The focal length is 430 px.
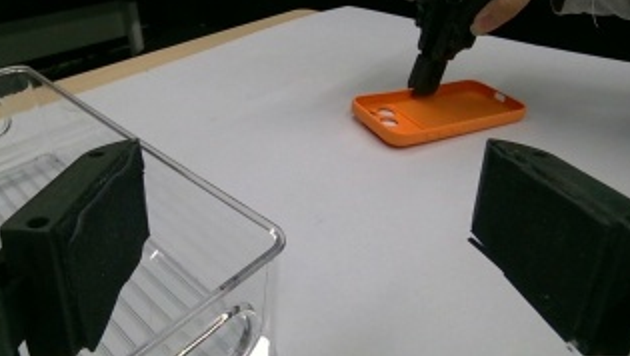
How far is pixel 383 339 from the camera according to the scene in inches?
8.45

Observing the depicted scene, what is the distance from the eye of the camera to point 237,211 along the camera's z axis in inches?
6.74

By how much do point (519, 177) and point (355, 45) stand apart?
506 millimetres

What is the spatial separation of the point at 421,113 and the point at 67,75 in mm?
2040

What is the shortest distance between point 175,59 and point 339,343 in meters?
0.454

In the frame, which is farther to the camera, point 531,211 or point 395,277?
point 395,277

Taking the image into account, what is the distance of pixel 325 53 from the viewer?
1.765ft

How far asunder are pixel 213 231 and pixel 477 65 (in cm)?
43.4

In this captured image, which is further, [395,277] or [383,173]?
[383,173]

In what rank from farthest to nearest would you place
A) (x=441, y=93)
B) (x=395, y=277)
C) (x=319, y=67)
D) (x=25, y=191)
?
(x=319, y=67) → (x=441, y=93) → (x=25, y=191) → (x=395, y=277)

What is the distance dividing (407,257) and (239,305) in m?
0.134

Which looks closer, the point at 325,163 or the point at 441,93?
the point at 325,163

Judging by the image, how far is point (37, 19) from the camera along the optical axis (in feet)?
4.824

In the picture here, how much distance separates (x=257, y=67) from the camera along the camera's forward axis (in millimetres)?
488

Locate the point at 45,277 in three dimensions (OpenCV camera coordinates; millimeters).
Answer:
(-42, 15, 64)

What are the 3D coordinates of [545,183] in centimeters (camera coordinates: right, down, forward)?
(4.3, 0.1, 8.4)

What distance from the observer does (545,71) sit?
1.694 ft

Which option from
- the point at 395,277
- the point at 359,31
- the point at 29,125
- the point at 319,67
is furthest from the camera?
the point at 359,31

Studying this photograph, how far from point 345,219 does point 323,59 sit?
29.1 cm

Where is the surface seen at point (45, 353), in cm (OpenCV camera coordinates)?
(-4.5, 2.9, 6.9)

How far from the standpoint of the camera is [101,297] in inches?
2.99

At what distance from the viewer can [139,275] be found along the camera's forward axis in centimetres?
23.3

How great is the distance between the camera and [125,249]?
87mm
